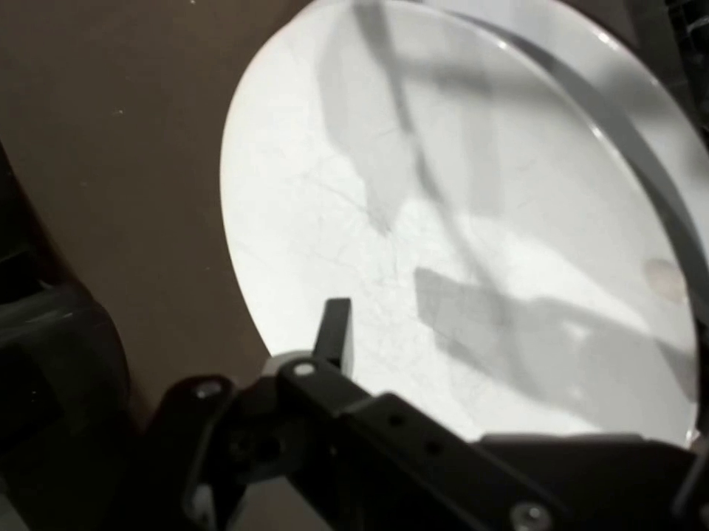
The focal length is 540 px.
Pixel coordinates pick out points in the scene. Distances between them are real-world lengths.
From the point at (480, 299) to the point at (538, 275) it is 1.1 inches.
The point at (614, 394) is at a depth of 6.3 inches.
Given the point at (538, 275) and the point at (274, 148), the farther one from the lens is the point at (274, 148).
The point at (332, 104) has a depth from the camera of 7.5 inches.
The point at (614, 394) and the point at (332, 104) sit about 5.2 inches from each other.
